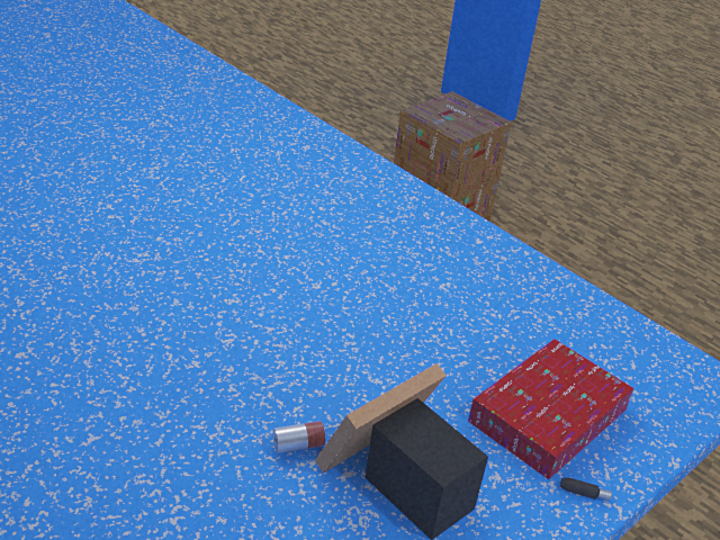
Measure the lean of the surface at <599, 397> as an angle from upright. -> 90°
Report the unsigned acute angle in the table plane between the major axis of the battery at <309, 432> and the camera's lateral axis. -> 17°
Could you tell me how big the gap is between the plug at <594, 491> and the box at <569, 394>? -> 10 mm
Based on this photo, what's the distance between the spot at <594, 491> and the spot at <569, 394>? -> 117 mm
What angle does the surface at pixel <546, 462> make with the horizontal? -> 90°
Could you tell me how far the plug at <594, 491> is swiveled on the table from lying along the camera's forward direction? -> 78°
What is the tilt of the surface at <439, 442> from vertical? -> 90°
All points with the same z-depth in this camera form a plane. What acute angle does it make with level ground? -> 53°
